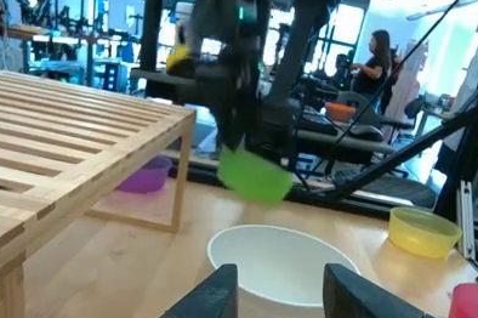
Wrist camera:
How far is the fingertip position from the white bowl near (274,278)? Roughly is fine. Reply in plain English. Right now, the white bowl is 31 cm from the gripper tips.
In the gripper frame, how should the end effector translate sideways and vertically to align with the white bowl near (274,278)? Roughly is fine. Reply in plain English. The in-plane displacement from the gripper axis to the white bowl near (274,278) amounts to 2 cm right and 15 cm down.
